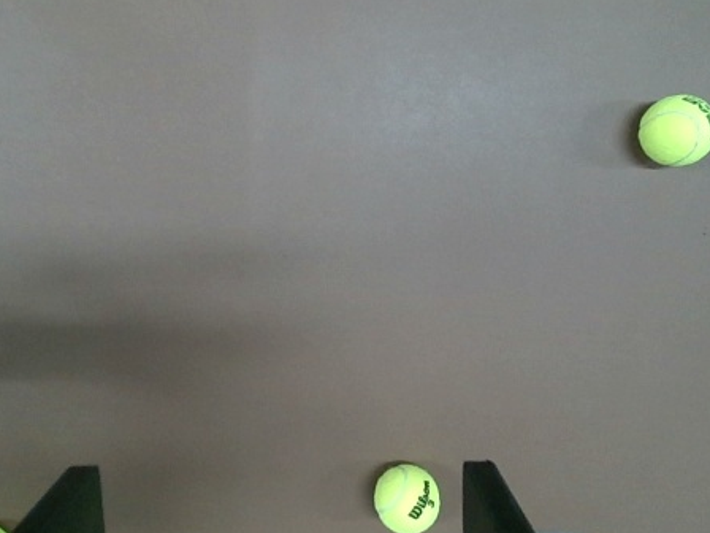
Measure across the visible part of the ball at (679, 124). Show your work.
True span ≈ 6.5 cm
Opposite edges: (679, 95), (679, 165)
Apparent span = 165 − 95 = 70 px
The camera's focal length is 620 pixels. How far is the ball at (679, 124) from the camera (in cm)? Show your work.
Distance from the camera = focal length × true span ÷ apparent span = 620 × 6.5 ÷ 70 = 57.6 cm
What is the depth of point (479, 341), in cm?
64.6
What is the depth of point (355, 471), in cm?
66.9
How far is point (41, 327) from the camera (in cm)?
64.9
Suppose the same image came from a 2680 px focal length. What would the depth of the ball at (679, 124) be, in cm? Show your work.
Distance from the camera = focal length × true span ÷ apparent span = 2680 × 6.5 ÷ 70 = 248.9 cm
